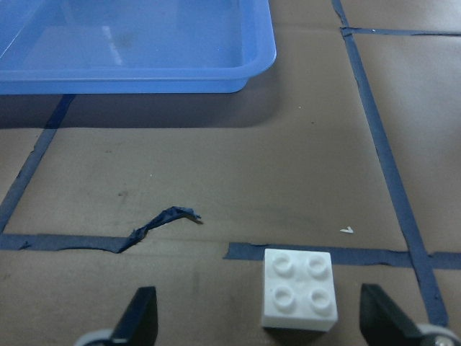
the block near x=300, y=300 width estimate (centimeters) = 3.2
